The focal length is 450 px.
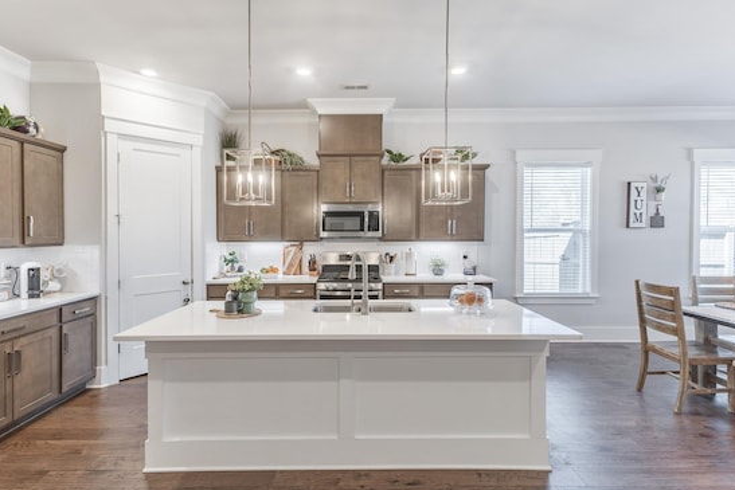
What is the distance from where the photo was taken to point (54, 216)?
12.9 feet

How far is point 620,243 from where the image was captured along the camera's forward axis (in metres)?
5.83

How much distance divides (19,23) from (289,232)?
3.13 metres

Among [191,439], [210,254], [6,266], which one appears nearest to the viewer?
[191,439]

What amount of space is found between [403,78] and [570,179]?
8.89ft

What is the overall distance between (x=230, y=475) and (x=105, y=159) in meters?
3.09

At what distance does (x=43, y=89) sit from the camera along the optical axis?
4.06m

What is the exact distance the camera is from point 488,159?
5.79 metres

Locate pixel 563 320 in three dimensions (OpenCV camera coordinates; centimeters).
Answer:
(250, 96, 583)

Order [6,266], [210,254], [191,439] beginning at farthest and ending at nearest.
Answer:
[210,254]
[6,266]
[191,439]

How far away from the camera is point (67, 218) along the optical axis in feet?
13.3

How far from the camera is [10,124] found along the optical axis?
11.6 ft

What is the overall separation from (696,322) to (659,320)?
0.61 m

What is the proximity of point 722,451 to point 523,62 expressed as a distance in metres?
3.33

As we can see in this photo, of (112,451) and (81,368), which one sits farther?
(81,368)

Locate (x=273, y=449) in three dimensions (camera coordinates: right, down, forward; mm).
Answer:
(-560, 1212, 2658)

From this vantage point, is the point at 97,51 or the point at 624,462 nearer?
the point at 624,462

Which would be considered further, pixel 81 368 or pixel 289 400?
pixel 81 368

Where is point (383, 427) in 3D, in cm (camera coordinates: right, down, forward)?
(9, 109, 270)

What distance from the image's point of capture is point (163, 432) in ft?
8.58

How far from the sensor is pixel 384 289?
5134mm

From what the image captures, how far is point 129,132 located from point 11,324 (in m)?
2.03

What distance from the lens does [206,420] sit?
264cm
